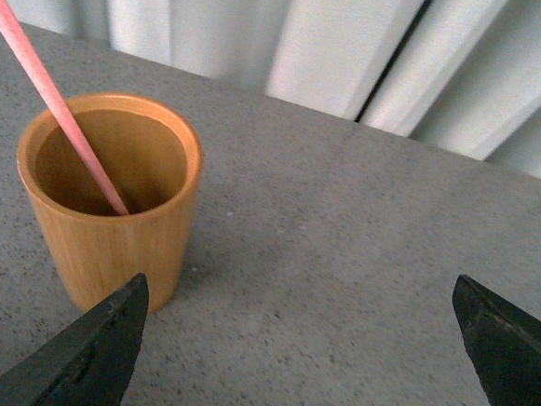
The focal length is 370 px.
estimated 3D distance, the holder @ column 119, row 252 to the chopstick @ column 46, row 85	8 cm.
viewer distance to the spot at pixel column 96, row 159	19 cm.
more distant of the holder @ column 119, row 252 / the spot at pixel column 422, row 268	The spot at pixel column 422, row 268.
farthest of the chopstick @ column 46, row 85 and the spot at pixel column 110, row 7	The spot at pixel column 110, row 7.
